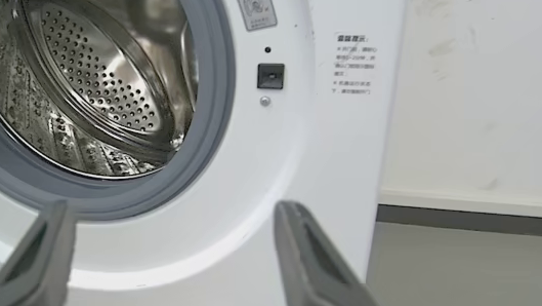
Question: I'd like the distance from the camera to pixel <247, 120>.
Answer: Approximately 468mm

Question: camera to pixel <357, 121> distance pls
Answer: Approximately 437mm

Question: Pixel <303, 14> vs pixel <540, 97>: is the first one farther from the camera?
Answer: No

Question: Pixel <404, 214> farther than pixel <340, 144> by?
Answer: Approximately 687mm

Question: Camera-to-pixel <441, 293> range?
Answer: Approximately 953mm

